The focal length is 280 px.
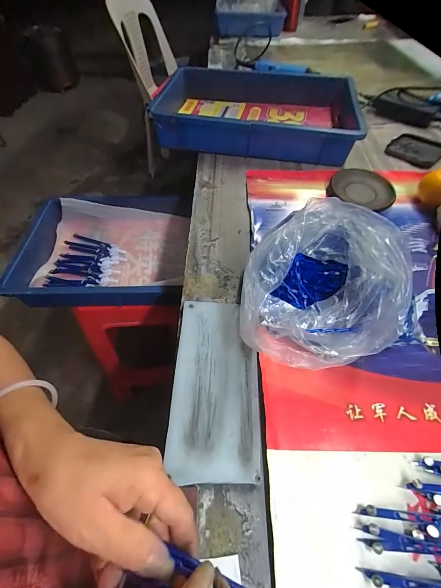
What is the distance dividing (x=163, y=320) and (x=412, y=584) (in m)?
0.52

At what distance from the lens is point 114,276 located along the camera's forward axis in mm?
610

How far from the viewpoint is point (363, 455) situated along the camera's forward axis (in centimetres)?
27.6

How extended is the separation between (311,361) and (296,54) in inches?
46.85

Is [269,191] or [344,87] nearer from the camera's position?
[269,191]

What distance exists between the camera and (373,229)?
309 mm

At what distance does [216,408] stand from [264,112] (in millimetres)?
734

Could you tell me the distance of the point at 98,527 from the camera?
0.555 ft

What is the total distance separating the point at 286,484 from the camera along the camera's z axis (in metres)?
0.26

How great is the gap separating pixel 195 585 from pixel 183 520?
36 mm

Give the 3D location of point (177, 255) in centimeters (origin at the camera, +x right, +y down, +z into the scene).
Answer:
(-10.1, -9.0, 64.6)

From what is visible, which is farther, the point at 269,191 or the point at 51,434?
the point at 269,191

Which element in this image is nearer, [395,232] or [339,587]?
[339,587]

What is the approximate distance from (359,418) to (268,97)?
2.673 ft

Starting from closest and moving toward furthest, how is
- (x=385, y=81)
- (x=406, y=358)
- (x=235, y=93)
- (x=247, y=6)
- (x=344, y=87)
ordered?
1. (x=406, y=358)
2. (x=344, y=87)
3. (x=235, y=93)
4. (x=385, y=81)
5. (x=247, y=6)

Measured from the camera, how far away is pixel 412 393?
310 millimetres

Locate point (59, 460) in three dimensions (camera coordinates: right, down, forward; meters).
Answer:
(-0.107, 0.111, 0.184)

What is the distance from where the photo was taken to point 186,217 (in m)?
0.70

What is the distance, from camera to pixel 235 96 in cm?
80.7

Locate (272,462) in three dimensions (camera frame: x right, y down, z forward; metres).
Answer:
(0.050, 0.161, 0.266)

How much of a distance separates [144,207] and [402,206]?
1.808ft

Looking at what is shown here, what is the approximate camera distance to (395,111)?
70.0 centimetres

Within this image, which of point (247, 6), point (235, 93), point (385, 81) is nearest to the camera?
point (235, 93)
